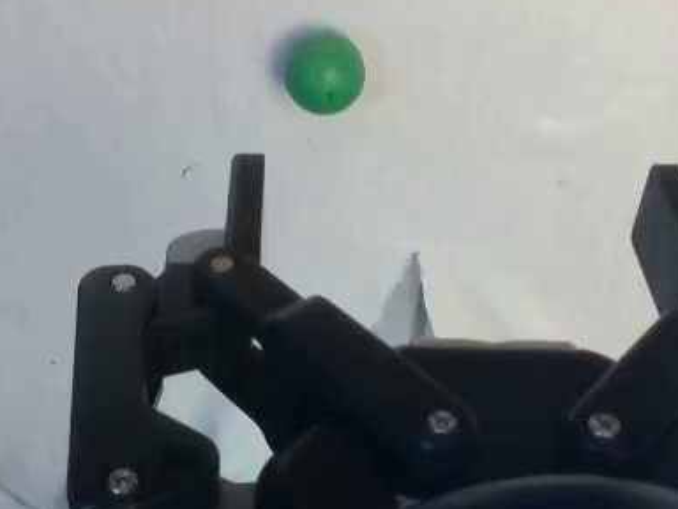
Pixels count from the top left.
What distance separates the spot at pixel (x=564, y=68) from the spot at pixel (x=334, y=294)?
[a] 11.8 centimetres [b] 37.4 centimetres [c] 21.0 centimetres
[c] 21.0 centimetres
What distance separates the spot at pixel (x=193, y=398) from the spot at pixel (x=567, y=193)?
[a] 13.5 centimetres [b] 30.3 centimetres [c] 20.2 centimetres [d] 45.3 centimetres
[b] 30.3 centimetres
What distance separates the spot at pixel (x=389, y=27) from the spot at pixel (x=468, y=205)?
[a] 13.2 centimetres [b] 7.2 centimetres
[a] 13.2 centimetres
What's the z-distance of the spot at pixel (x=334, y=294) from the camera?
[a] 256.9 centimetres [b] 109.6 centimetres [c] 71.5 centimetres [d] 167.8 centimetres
[c] 71.5 centimetres
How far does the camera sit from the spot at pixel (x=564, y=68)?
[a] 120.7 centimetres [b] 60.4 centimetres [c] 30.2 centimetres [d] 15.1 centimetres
[b] 60.4 centimetres
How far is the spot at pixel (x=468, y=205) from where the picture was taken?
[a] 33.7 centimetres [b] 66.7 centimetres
[b] 66.7 centimetres
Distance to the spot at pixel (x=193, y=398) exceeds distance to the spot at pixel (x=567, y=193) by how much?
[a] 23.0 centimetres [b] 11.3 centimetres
[b] 11.3 centimetres
